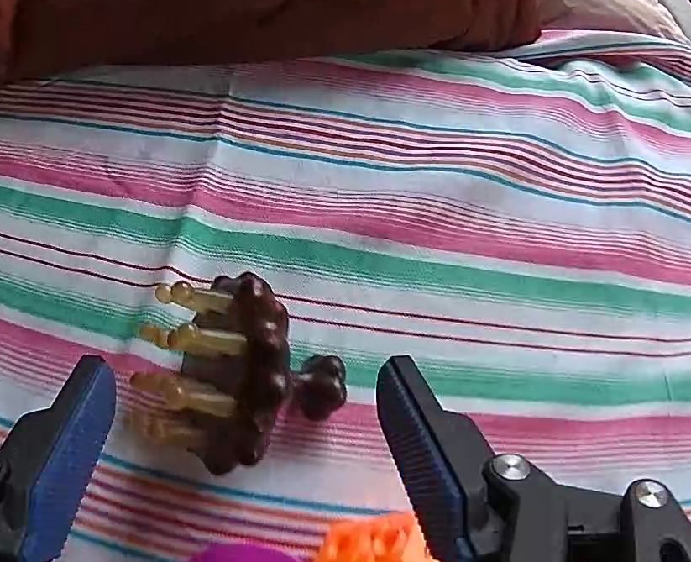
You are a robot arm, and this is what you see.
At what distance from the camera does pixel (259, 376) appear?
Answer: about 13.6cm
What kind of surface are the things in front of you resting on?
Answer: They are resting on a slightly wrinkled cloth with multicoloured stripes.
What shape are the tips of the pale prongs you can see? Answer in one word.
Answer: Round
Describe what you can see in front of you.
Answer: A dark brown, knobbly object with pale prongs lies on a striped cloth between your two gripper fingers. Parts of a purple object and an orange object show at the bottom edge. Something reddish-brown runs along the top of the view.
